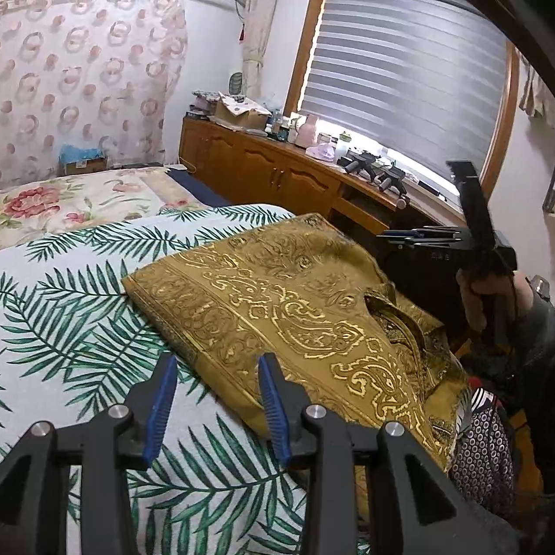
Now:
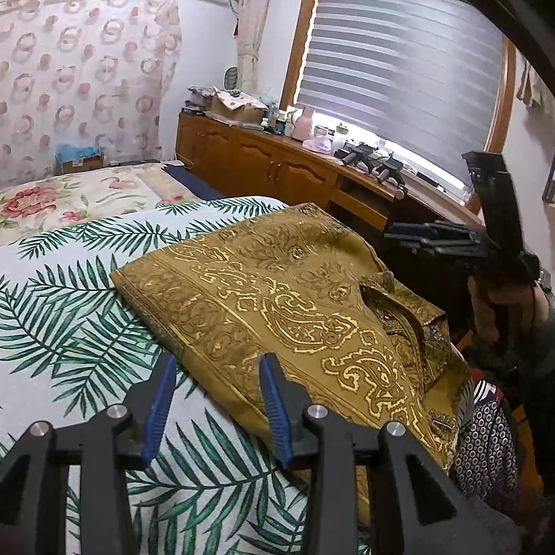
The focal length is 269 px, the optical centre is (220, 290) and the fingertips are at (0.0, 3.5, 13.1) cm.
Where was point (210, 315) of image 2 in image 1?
[223, 322]
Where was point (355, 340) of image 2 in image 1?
[361, 347]
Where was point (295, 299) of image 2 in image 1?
[304, 306]
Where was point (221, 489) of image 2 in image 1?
[232, 491]
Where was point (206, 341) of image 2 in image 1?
[219, 347]
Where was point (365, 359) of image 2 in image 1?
[372, 366]
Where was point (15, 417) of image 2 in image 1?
[25, 421]
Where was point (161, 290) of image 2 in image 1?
[174, 296]
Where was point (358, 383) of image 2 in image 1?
[365, 388]
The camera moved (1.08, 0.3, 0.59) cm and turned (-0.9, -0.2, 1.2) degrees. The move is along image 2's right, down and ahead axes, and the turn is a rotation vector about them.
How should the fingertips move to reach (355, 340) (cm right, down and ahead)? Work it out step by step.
In image 1: (361, 347)
Lens distortion: too large to triangulate
Depth by eye ≈ 19.1 cm
Right of the camera ≈ 10.7 cm
Down from the camera ≈ 4.0 cm
From the fingertips = (right, down, depth) - fingertips = (10.7, 4.0, 19.1) - (0.0, 3.5, 13.1) = (10.7, 0.5, 6.0) cm
If I closed now, would that point be between the fingertips? no
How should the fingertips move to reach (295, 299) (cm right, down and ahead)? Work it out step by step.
In image 1: (304, 306)
Lens distortion: small
With the camera's turn undone = (304, 306) rotated by (0.9, 0.2, -1.2) degrees = (305, 300)
Shift in x = 305 - 295 = 10 px
Pixels from centre = 305 - 220 = 85 px
Depth = (focal length × move right - pixels from centre × move ahead) / shift = (269 × 1.08 - 85 × 0.59) / 10 = (290.52 - 50.15) / 10 = 240.37 / 10 = 24.0 cm
Right of the camera ≈ 6.9 cm
Down from the camera ≈ 0.8 cm
From the fingertips = (right, down, depth) - fingertips = (6.9, 0.8, 24.0) - (0.0, 3.5, 13.1) = (6.9, -2.7, 10.9) cm
If I closed now, would that point be between the fingertips? no
